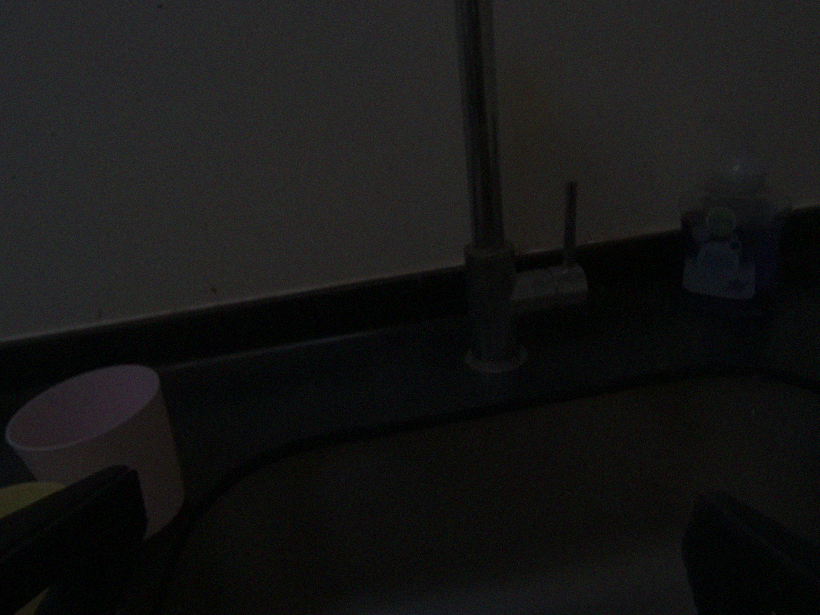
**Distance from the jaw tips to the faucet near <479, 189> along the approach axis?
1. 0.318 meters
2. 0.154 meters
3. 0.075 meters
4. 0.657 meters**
1

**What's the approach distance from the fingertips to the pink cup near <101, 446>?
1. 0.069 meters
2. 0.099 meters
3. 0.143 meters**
3

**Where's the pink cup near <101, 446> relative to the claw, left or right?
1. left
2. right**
1

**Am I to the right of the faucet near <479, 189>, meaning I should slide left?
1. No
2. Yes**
1

